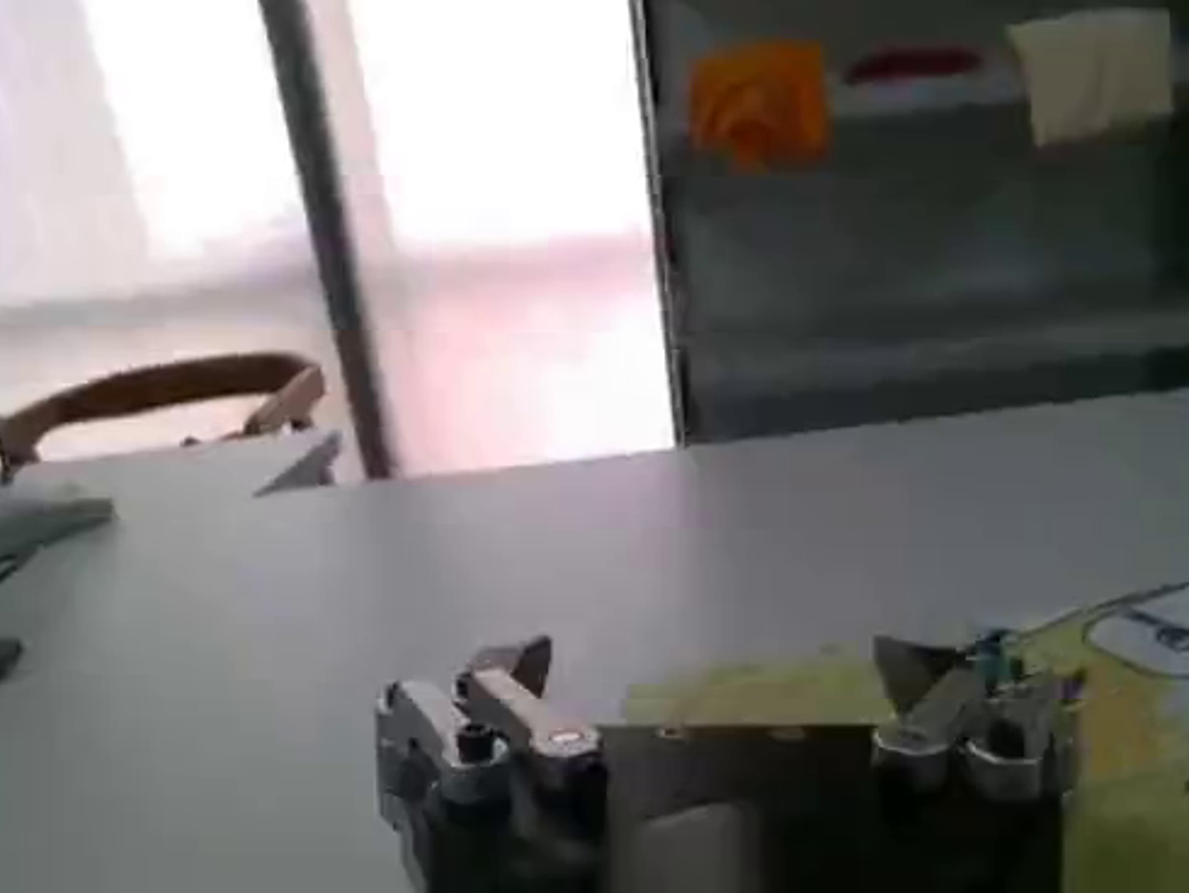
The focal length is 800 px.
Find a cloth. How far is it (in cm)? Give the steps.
Pixel: (1093, 54)
Endpoints: (1027, 85), (1170, 58)
Span in the image = √((1170 − 1027)² + (85 − 58)²) = 146 px
True span ≈ 19.2 cm
Distance = focal length × true span / span in the image = 800 × 19.2 / 146 = 105.2 cm
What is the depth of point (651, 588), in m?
0.400
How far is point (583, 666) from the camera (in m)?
0.339
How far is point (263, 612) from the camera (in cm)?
42.3
